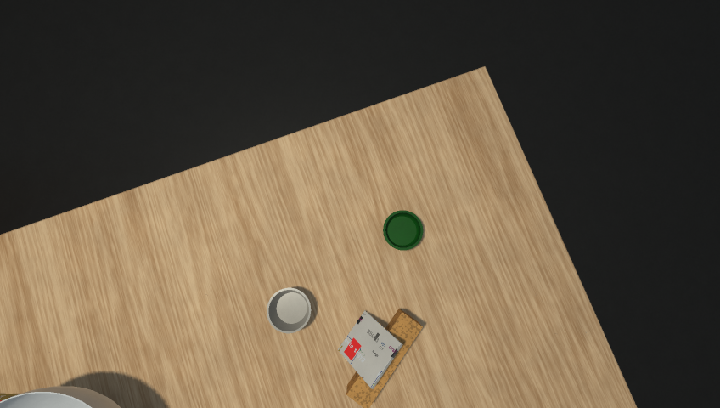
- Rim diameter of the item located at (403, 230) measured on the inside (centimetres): 5
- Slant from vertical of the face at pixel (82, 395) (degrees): 6
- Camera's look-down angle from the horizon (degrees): 82
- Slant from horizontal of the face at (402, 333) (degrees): 0
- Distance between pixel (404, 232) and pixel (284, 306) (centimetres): 20
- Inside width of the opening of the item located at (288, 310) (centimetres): 6
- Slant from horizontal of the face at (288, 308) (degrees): 0
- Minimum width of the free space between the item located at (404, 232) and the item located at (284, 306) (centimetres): 14
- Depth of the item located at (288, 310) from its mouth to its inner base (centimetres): 2
